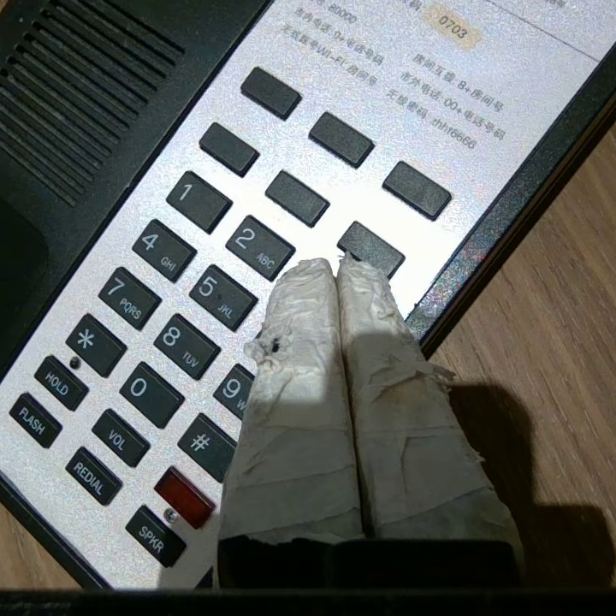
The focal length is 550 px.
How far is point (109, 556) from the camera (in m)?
0.140
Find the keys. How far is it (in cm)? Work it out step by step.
Position in the image: (216, 300)
Edges: (199, 279), (246, 316)
Apparent size = sqrt((246 - 199)^2 + (316 - 279)^2) = 60 px
Actual size ≈ 1.5 cm
Depth = focal length * actual size / apparent size = 550 * 1.5 / 60 = 13.8 cm
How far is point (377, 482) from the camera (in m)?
0.073
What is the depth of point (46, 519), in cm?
14.5
